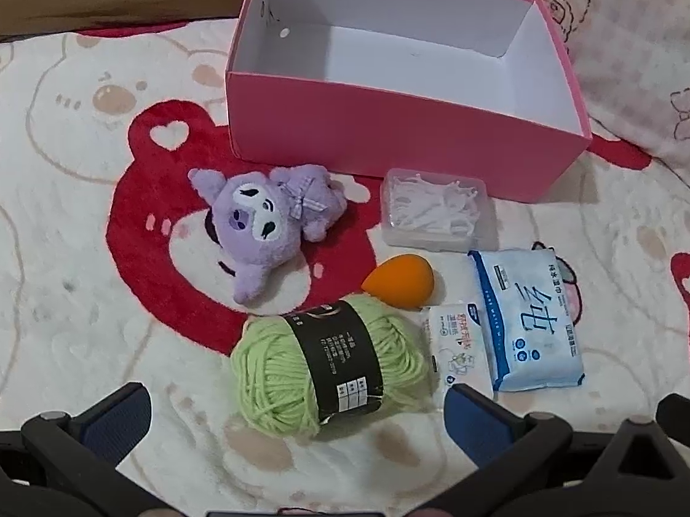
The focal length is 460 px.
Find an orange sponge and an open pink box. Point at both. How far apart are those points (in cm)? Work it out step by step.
Orange sponge: at (399, 283), depth ≈ 32.8 cm
Open pink box: at (401, 132), depth ≈ 33.2 cm
Difference across the image ≈ 11.6 cm
Depth difference = 33.2 − 32.8 = 0.4 cm
Straight-line distance = √(difference across the image² + depth difference²) = √(11.6² + 0.4²) = 11.6 cm
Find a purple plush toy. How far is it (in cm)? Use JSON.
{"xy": [264, 219], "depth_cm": 33.4}
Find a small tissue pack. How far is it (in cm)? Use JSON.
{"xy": [455, 350], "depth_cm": 32.2}
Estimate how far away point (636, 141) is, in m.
0.445
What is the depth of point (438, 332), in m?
0.329
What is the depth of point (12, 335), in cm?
31.0
